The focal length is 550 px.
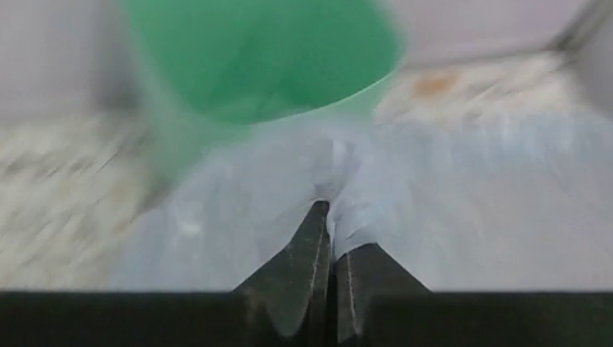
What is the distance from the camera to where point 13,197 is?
60.5 cm

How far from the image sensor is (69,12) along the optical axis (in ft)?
1.825

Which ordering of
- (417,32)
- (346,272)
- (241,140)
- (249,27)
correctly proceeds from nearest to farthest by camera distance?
(346,272) → (241,140) → (249,27) → (417,32)

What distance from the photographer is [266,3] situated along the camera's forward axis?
0.572 metres

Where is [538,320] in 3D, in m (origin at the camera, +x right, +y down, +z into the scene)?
(0.014, 0.009, 0.033)

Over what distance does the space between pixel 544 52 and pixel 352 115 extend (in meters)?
0.563

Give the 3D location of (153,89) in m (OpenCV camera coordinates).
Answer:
(-0.119, -0.066, 0.435)

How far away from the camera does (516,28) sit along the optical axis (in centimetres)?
82.9

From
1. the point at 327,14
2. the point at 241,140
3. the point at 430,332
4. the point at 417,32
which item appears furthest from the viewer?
the point at 417,32

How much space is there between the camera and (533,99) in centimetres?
79.7

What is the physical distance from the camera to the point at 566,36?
88.4 cm

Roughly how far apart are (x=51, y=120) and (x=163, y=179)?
15.3cm

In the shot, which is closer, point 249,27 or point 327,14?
point 327,14

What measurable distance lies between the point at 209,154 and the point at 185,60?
0.201m

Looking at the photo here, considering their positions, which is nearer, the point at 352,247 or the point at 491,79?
the point at 352,247

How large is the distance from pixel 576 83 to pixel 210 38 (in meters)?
0.587

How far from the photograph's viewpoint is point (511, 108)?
782mm

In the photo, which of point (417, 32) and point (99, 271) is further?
point (417, 32)

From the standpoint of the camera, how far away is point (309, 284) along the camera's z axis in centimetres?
8.8

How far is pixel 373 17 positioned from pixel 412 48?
33.1 centimetres

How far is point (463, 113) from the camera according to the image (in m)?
0.762

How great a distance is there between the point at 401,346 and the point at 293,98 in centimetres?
66.0

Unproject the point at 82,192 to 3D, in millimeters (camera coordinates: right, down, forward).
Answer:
(-245, 20, 620)
